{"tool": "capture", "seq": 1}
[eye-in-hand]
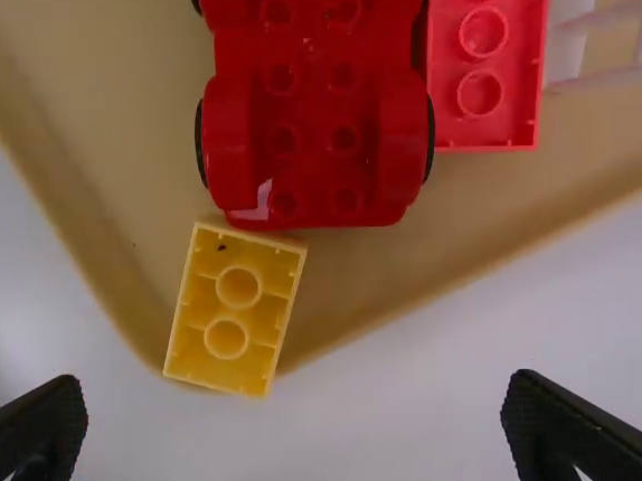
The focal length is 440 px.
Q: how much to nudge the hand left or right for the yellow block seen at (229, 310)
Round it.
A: Relative to the jaws, the side-to-side position of the yellow block seen at (229, 310) is 2 centimeters left.
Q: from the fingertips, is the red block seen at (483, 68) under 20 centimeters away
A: Yep.
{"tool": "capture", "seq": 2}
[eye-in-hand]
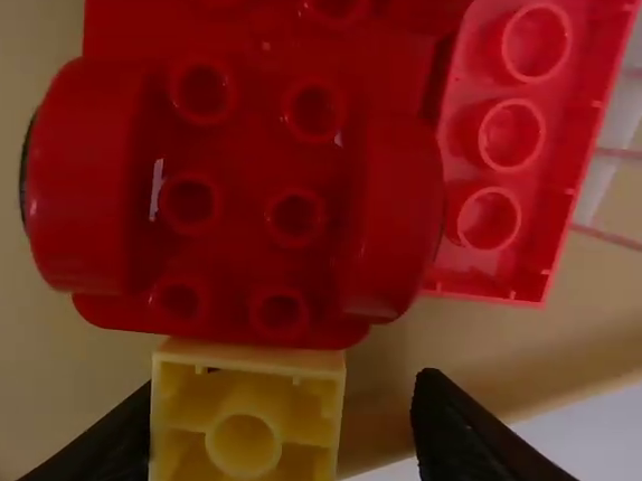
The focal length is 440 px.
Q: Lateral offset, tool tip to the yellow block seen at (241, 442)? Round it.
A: For the fingers to line up with the yellow block seen at (241, 442), the hand should shift 1 centimeter left.
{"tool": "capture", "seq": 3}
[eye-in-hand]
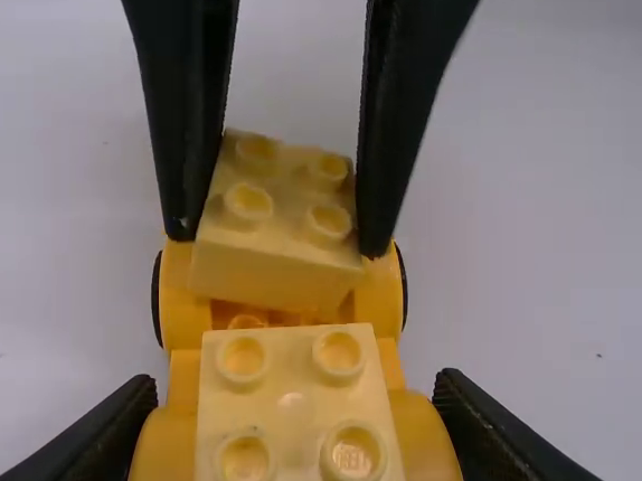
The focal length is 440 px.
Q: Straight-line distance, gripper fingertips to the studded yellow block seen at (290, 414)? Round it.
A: Right now, the studded yellow block seen at (290, 414) is 3 centimeters from the gripper tips.
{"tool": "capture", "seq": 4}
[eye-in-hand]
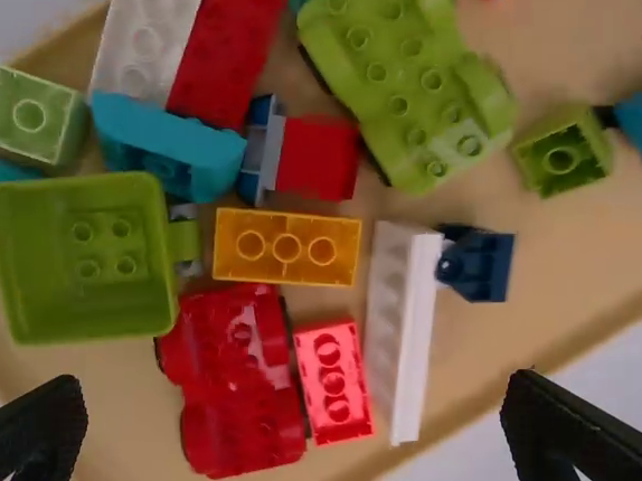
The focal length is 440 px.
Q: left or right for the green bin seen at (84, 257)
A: To line up with the green bin seen at (84, 257), the gripper must shift left.
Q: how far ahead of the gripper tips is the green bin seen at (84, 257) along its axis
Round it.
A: Moving straight along its axis, the tool tip reaches the level of the green bin seen at (84, 257) after 9 centimeters.
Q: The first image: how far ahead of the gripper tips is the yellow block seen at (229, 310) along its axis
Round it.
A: The remaining forward travel before the fingers are even with the yellow block seen at (229, 310) is 4 centimeters.
